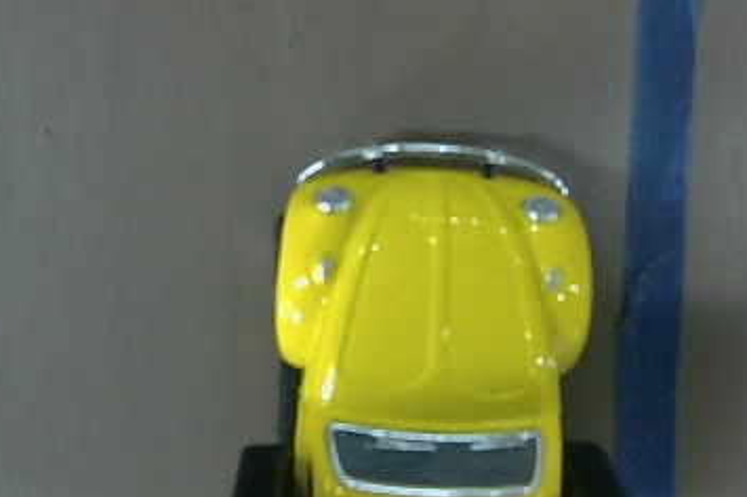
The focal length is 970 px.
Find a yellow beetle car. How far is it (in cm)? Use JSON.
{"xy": [434, 260], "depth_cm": 14.4}
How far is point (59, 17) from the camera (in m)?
0.167
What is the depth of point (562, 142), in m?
0.167
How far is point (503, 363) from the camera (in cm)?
13.9
